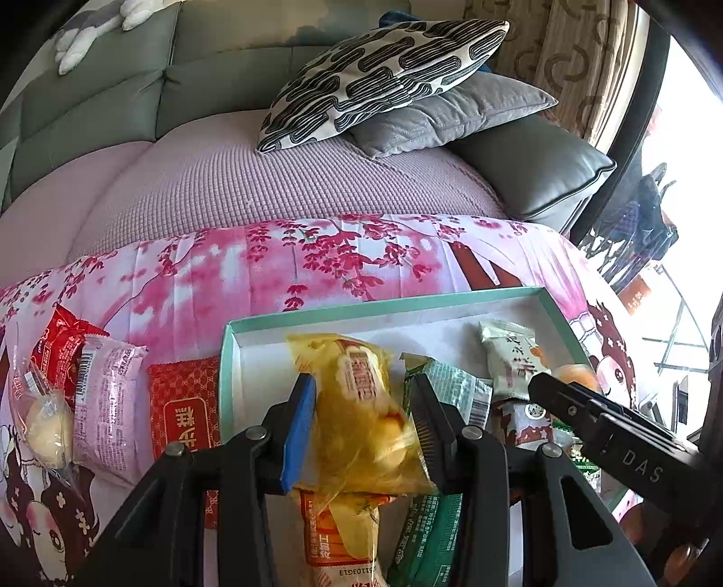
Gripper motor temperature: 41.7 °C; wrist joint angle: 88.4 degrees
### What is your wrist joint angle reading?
88.4 degrees

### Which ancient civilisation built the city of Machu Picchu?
Machu Picchu was built by the Inca in the 15th century.

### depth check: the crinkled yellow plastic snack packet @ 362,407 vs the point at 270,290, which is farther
the point at 270,290

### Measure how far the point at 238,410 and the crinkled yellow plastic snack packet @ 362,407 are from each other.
86 millimeters

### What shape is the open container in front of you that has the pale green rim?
The container is rectangular.

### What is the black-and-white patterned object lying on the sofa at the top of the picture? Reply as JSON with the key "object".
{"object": "cushion"}

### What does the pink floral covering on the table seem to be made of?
Printed fabric

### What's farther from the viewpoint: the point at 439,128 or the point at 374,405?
the point at 439,128

